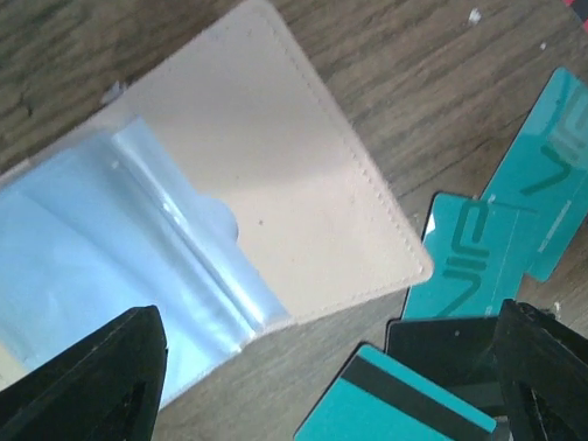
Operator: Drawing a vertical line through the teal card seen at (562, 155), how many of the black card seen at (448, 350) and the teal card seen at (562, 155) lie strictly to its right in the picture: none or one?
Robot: None
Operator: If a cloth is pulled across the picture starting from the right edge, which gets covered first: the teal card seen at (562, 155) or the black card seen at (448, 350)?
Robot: The teal card
